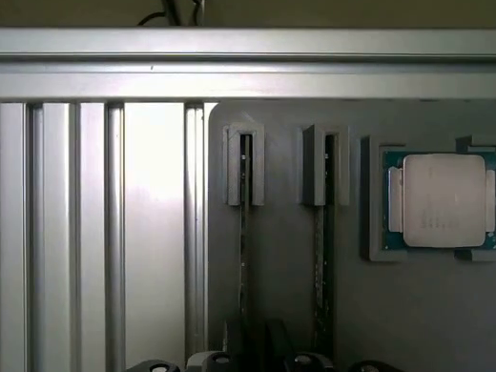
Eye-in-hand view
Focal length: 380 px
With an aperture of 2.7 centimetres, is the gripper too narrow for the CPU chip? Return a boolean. True
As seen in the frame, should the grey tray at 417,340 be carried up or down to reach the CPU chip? Up.
